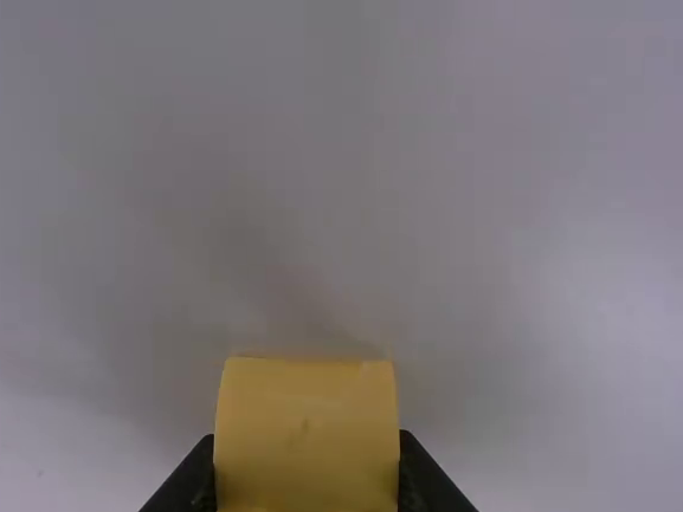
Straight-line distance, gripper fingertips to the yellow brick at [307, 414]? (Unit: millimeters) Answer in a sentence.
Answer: From the end effector fingertips to the yellow brick at [307, 414] it is 20 millimeters.
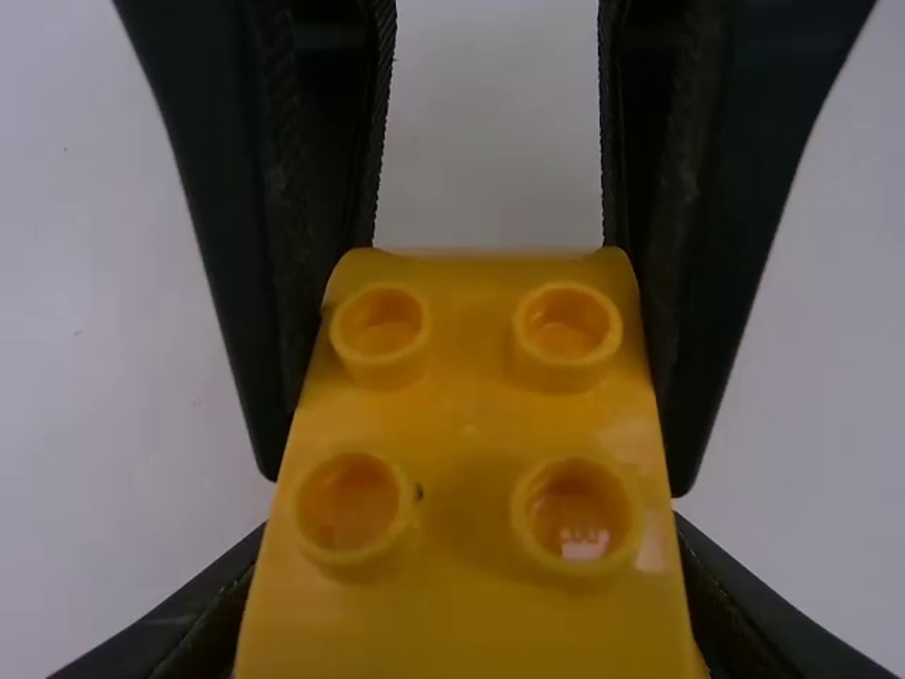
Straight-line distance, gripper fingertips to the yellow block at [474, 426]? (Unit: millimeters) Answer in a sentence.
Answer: From the end effector fingertips to the yellow block at [474, 426] it is 51 millimeters.
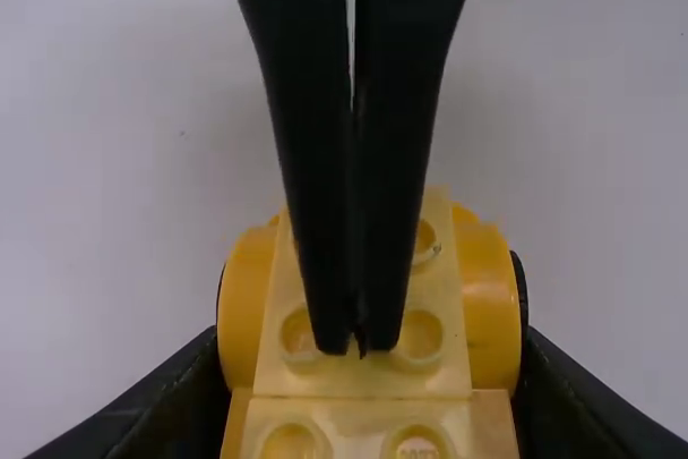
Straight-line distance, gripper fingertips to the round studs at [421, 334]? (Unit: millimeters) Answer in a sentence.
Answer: From the end effector fingertips to the round studs at [421, 334] it is 29 millimeters.
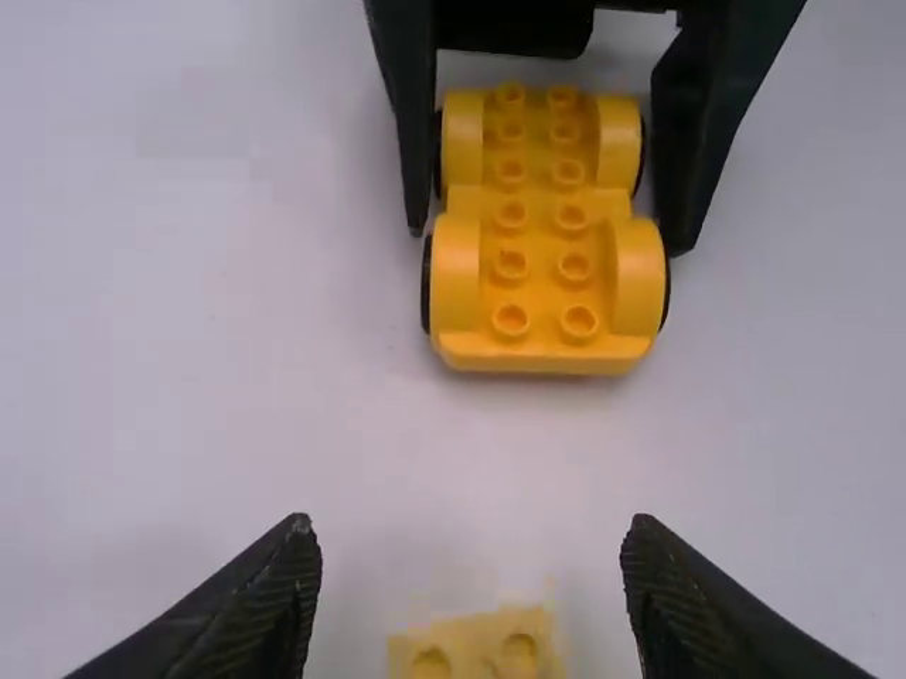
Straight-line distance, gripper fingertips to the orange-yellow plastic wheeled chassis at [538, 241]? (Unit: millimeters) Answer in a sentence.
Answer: From the end effector fingertips to the orange-yellow plastic wheeled chassis at [538, 241] it is 78 millimeters.
